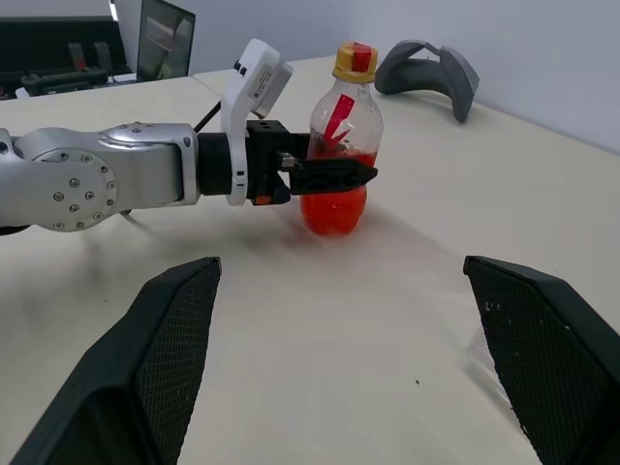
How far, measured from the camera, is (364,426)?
220 mm

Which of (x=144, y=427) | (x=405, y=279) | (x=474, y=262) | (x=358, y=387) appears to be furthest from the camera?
(x=405, y=279)

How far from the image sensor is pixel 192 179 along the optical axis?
0.273m

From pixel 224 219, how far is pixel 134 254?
0.086 metres

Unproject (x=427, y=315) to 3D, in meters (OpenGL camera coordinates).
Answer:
(0.092, -0.062, -0.290)

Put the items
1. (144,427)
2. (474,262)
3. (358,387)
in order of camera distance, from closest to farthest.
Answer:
(144,427), (474,262), (358,387)

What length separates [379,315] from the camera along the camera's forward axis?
0.940 feet

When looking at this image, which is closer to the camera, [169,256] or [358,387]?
[358,387]

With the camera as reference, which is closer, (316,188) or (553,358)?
(553,358)

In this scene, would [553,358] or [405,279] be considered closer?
[553,358]

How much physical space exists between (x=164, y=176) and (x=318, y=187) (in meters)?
0.115

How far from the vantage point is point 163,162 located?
0.850ft

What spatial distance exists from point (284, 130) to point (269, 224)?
3.94 inches

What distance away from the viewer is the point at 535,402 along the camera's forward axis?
74mm

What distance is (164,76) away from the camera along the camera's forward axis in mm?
928

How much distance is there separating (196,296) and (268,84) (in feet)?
0.658

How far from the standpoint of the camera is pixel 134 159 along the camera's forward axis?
0.248 meters

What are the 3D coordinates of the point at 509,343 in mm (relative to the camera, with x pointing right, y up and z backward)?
(44, -24, -83)

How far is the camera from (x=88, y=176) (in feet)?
0.769

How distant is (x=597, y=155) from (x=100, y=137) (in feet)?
2.065

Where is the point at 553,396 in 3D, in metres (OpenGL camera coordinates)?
(0.045, -0.030, -0.069)

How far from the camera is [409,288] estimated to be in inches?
12.20

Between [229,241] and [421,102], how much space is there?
48.5cm
